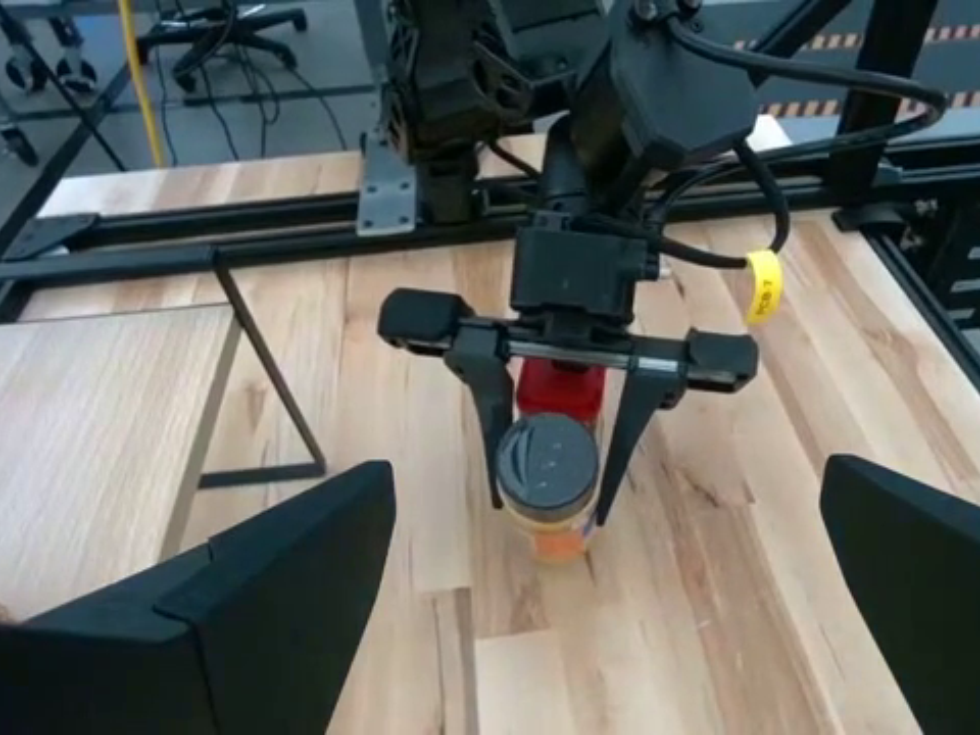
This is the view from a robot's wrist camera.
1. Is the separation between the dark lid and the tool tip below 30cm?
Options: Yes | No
Yes
